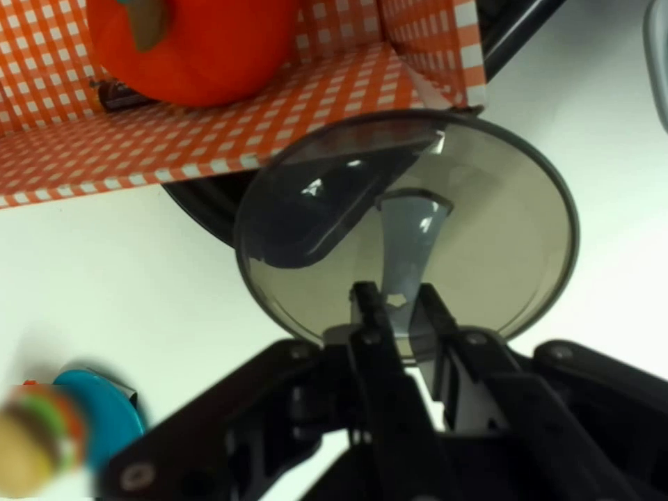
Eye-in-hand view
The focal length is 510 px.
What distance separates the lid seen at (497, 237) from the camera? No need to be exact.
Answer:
The depth is 16 cm.
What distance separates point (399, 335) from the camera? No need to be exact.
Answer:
The depth is 17 cm.
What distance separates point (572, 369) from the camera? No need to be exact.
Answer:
The depth is 12 cm.
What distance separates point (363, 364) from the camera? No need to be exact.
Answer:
The depth is 11 cm.
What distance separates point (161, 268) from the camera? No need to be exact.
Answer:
The depth is 33 cm.
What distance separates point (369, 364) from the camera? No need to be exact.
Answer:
The depth is 11 cm.
